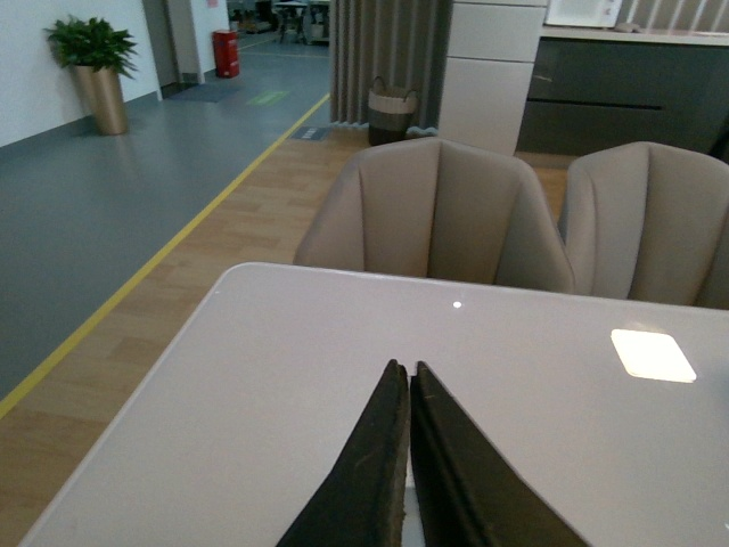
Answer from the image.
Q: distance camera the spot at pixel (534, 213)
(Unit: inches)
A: around 29.9 in
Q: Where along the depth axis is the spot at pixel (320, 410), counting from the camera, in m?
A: around 0.519 m
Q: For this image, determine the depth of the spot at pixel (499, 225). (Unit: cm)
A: around 79.5 cm
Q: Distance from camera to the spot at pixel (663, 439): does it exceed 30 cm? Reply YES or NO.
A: YES
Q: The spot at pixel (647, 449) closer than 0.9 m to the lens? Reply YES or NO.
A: YES
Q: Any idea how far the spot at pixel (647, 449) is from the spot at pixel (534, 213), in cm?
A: around 40.4 cm
